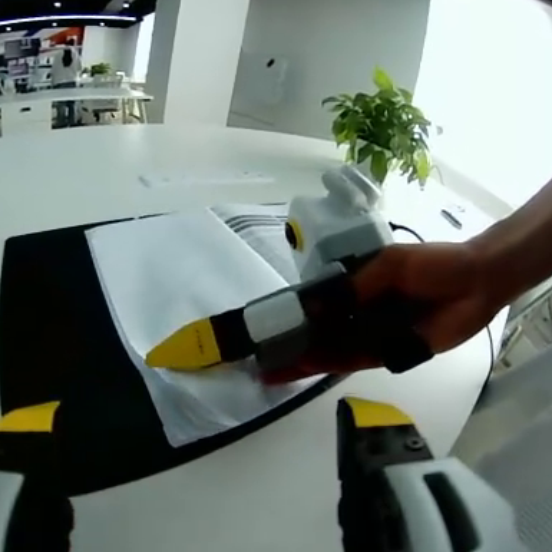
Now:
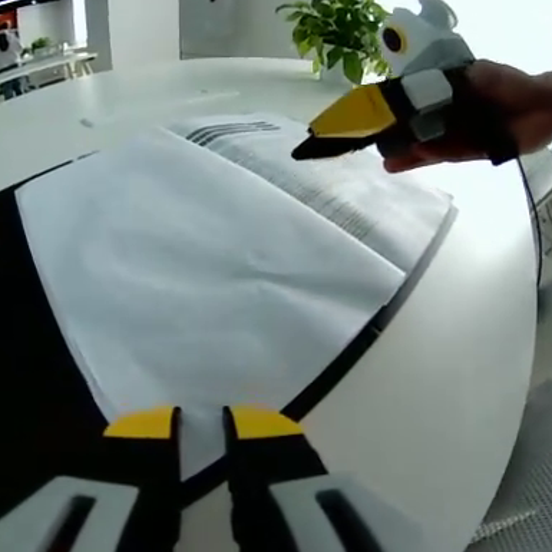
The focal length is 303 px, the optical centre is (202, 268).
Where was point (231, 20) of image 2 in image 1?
[282, 89]
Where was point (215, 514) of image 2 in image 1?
[204, 473]
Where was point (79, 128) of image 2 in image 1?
[137, 185]
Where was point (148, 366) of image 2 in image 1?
[179, 379]
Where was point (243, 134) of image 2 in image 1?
[269, 227]
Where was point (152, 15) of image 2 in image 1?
[210, 69]
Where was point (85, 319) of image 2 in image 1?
[141, 343]
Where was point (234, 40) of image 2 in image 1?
[281, 109]
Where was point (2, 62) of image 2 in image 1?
[62, 77]
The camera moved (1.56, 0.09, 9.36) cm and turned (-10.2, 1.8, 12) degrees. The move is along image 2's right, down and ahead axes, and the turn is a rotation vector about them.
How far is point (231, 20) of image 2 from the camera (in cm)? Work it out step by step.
In image 1: (282, 89)
Lens distortion: too large to triangulate
Depth by eye ≈ 232.1 cm
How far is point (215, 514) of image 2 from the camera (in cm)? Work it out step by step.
In image 1: (204, 473)
Lens distortion: too large to triangulate
Depth by eye ≈ 9.2 cm
